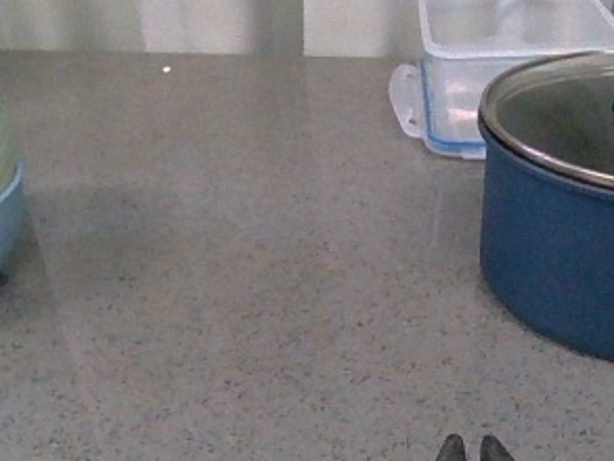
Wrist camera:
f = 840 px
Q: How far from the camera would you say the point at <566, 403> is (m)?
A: Roughly 0.328 metres from the viewpoint.
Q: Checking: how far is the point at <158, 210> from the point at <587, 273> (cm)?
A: About 26.3 centimetres, straight-line.
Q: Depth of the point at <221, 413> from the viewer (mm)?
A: It's 335 millimetres away.
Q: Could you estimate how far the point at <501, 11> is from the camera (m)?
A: Depth: 0.718 metres.
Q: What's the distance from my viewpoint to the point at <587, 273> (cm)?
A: Depth: 33.3 centimetres.
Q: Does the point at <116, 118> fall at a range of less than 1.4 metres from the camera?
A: Yes.
